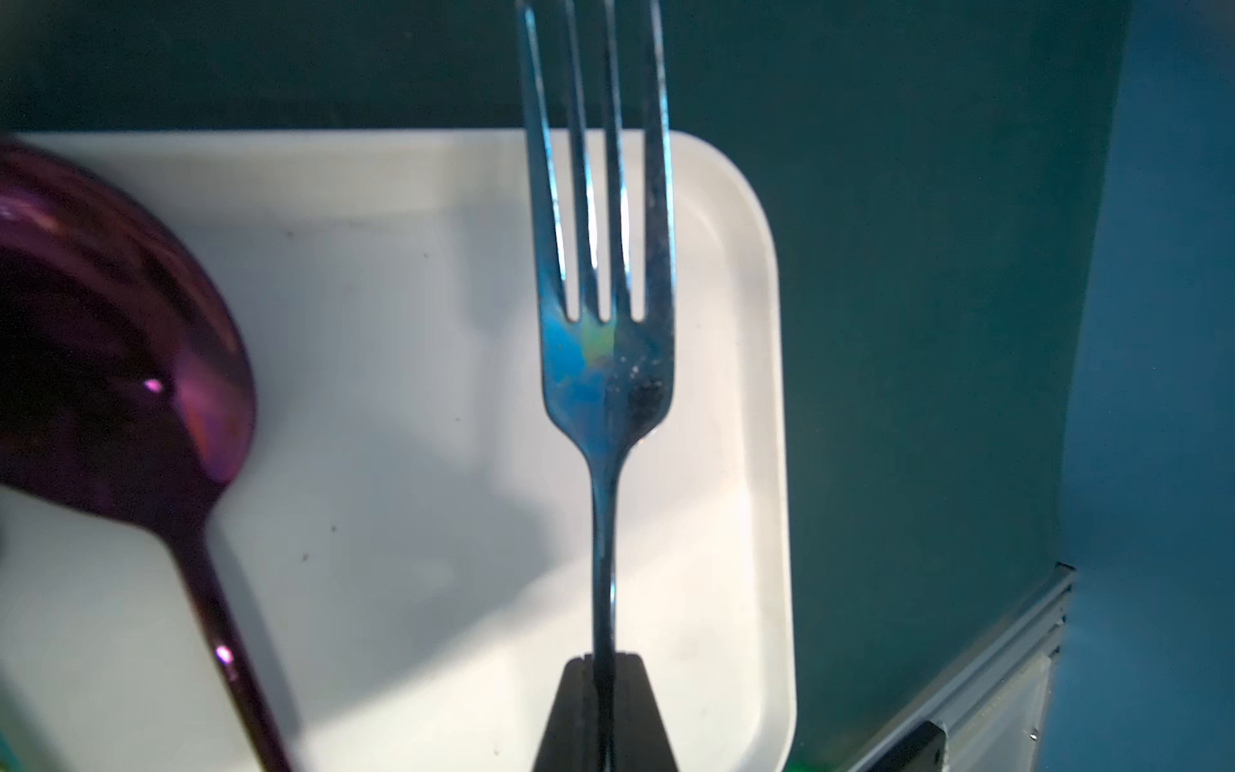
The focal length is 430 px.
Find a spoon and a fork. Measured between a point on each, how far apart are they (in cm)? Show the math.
Spoon: pixel (126, 376), depth ≈ 6.4 cm
Fork: pixel (606, 360), depth ≈ 7.8 cm
Gap across the image ≈ 7.2 cm
Depth gap = 7.8 - 6.4 = 1.4 cm
Straight-line distance = sqrt(gap across the image^2 + depth gap^2) = sqrt(7.2^2 + 1.4^2) = 7.3 cm
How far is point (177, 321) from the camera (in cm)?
6.8
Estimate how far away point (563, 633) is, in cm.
12.8
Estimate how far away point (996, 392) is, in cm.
24.8
